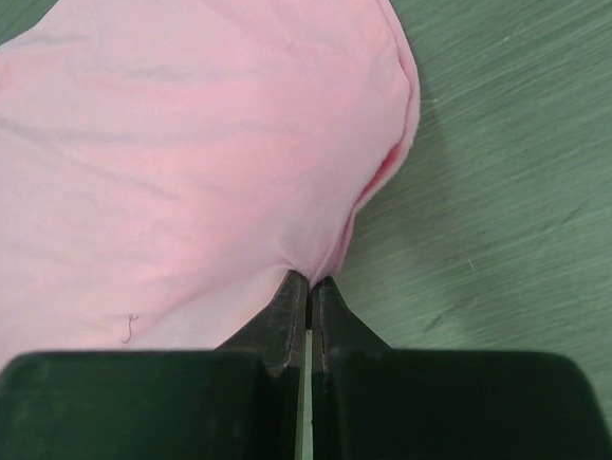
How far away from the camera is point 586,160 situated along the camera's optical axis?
0.804ft

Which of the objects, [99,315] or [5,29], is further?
[5,29]

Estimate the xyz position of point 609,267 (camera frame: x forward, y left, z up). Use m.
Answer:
(0.242, -0.183, -0.022)

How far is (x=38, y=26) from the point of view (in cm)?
42.0

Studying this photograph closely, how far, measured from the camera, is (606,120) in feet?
0.789

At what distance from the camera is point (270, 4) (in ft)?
1.048

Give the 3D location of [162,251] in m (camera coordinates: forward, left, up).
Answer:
(0.371, 0.128, -0.019)

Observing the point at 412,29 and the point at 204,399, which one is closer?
the point at 204,399

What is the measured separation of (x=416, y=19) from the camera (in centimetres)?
28.1

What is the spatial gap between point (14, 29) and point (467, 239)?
19.48 inches

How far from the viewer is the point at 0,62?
44.5 centimetres

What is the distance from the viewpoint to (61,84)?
1.356ft

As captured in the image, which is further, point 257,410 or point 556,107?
point 556,107

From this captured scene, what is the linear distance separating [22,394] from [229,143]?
321 millimetres

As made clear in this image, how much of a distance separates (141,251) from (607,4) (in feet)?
1.275

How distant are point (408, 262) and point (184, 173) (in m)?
0.202

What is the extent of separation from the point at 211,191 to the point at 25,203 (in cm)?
23.5

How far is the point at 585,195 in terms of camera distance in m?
0.246

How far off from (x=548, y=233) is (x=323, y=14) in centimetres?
21.9

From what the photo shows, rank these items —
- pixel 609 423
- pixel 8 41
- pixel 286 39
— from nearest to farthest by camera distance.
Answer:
pixel 609 423, pixel 286 39, pixel 8 41

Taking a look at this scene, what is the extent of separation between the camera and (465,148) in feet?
0.891

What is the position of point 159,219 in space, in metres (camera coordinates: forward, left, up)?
(0.371, 0.130, 0.009)

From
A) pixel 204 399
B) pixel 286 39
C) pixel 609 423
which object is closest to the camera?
pixel 204 399
